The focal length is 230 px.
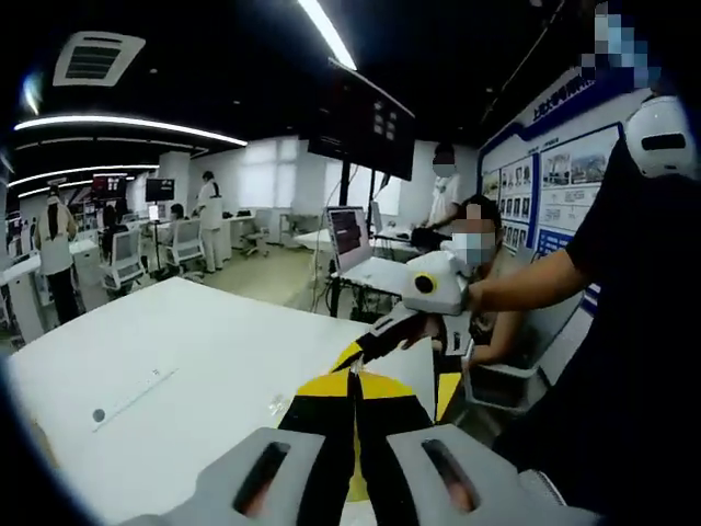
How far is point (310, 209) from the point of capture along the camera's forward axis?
4.86 m

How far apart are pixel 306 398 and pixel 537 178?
256.9cm

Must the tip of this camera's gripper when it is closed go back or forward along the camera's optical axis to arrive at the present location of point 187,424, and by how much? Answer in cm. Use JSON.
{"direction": "forward", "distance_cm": 13.2}

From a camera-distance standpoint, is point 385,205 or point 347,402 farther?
point 385,205

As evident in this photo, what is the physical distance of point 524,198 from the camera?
197.6 centimetres

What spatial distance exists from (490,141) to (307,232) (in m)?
4.01

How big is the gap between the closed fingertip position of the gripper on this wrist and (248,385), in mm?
413

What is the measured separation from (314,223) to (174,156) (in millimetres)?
4612

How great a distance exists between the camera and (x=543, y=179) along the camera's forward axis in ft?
5.00

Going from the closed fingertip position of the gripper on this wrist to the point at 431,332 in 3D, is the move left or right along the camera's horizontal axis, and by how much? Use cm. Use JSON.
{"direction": "right", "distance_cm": 10.0}

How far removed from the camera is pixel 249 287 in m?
2.83

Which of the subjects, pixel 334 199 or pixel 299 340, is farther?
pixel 334 199

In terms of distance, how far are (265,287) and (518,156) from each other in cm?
359.7

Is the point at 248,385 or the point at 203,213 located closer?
the point at 248,385

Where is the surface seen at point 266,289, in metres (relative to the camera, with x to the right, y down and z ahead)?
(-1.133, 0.342, 2.822)

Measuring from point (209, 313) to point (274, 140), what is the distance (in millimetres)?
5313

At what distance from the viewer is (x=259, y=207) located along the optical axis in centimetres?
504.5

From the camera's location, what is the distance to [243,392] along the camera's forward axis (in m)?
0.38

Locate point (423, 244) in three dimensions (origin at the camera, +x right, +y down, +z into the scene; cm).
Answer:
(49.3, -13.2, 162.0)

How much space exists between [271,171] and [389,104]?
4835mm

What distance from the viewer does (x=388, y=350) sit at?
0.877 ft

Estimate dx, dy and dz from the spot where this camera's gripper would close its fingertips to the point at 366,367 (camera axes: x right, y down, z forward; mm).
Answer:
(30, 195, 383)

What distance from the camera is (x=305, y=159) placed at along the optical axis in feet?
15.44

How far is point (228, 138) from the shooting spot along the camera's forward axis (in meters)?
4.10

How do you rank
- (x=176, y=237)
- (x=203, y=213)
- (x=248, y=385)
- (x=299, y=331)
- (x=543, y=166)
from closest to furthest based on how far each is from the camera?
(x=248, y=385) → (x=299, y=331) → (x=543, y=166) → (x=176, y=237) → (x=203, y=213)

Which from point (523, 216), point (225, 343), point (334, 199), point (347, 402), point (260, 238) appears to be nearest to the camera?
point (347, 402)

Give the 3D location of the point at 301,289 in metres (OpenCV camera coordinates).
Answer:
(-0.687, 0.344, 2.938)
